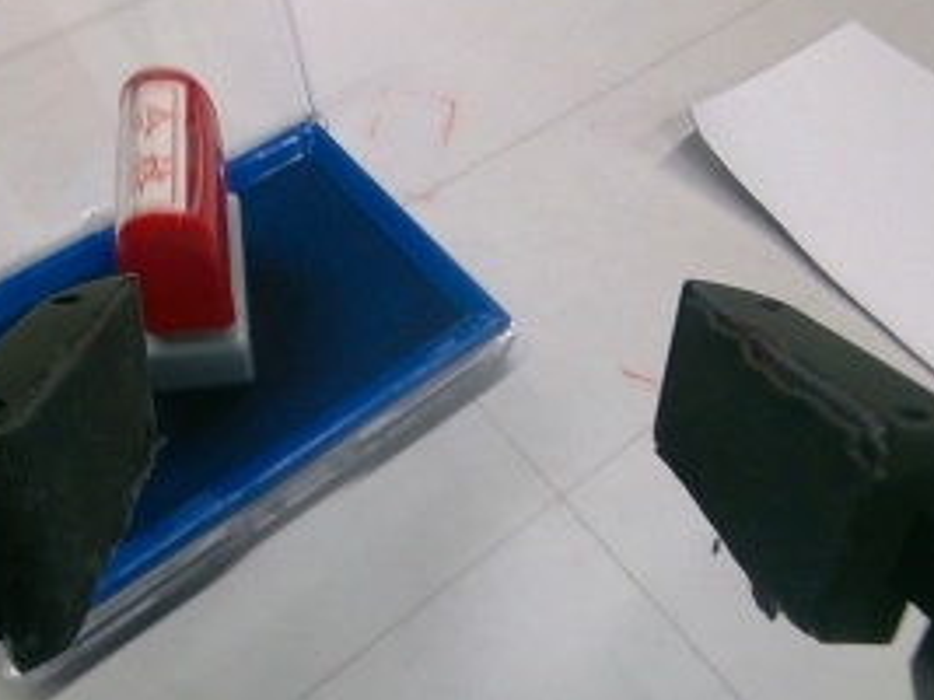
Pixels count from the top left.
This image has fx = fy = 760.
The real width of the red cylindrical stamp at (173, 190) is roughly 2 cm.
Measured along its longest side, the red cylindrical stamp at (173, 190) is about 5 cm.
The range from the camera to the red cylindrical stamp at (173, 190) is 14 cm.
